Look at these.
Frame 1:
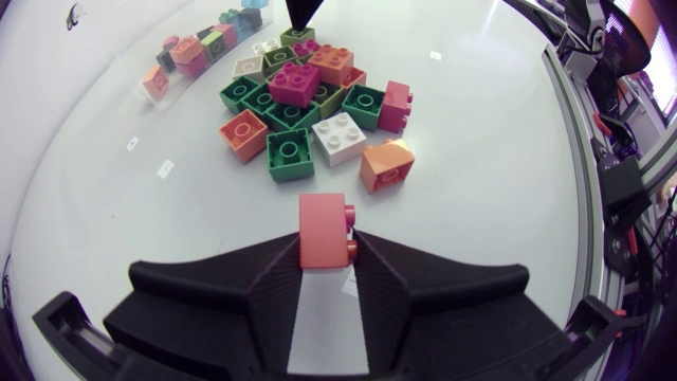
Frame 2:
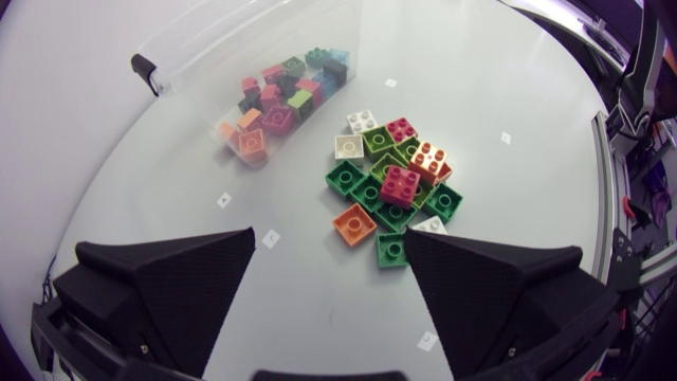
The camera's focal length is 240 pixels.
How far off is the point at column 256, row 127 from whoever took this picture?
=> 0.250 m
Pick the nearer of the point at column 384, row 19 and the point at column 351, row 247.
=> the point at column 351, row 247
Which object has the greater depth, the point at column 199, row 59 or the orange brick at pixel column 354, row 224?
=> the orange brick at pixel column 354, row 224
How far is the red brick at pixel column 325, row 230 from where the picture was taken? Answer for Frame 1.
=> 0.093 m
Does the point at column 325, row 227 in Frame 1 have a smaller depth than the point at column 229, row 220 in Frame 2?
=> yep
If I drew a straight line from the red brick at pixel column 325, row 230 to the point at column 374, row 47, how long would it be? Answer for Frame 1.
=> 0.263 m
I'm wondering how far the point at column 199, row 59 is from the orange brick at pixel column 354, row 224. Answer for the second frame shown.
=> 0.199 m
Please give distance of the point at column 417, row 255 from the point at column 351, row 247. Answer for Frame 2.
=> 0.132 m
